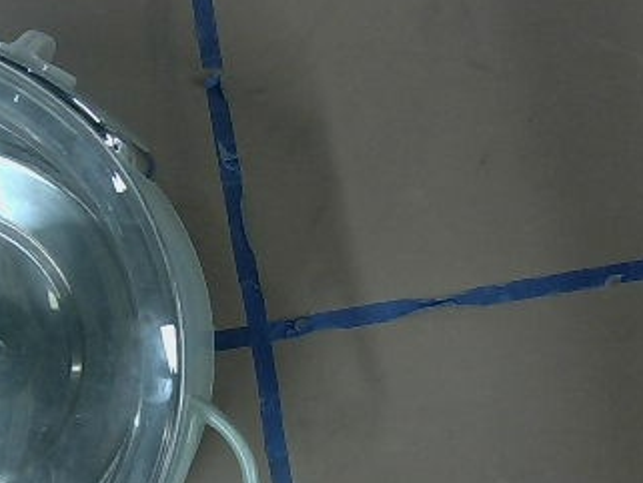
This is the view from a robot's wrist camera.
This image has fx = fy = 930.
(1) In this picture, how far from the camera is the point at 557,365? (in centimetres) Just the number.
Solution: 46.5
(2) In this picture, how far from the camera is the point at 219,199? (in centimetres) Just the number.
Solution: 46.3
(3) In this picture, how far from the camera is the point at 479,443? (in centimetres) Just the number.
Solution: 45.9
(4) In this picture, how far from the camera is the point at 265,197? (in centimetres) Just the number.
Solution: 46.5
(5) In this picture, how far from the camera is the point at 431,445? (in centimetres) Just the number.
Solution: 45.8
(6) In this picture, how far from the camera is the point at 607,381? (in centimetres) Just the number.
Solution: 46.6
